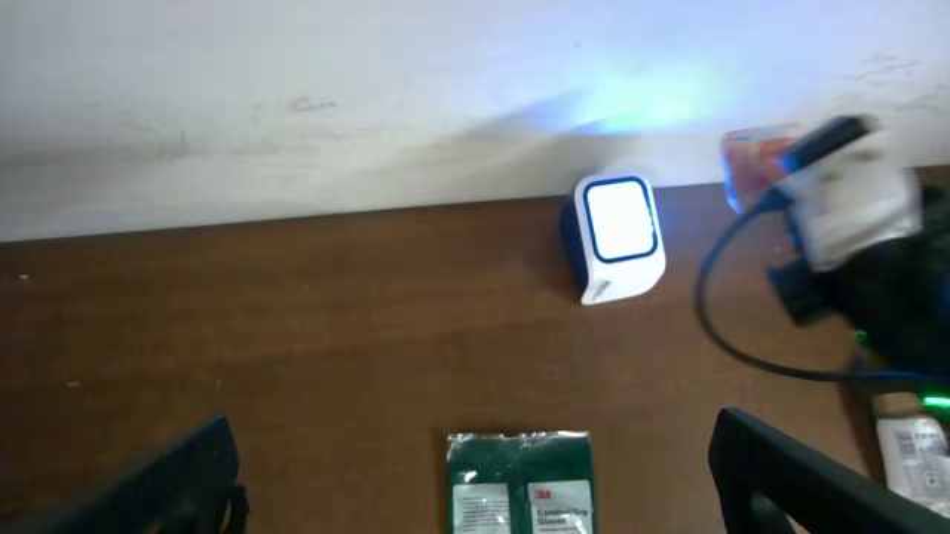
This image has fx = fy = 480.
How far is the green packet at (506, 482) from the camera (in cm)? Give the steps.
Physical span ≈ 13.8 cm
Opposite edges: (449, 482), (593, 482)
Apparent span = 593 − 449 = 144 px
Depth = focal length × physical span ÷ apparent span = 480 × 13.8 ÷ 144 = 46.0 cm
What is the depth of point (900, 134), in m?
0.593
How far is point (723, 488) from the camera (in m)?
0.091
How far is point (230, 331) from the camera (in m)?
0.480
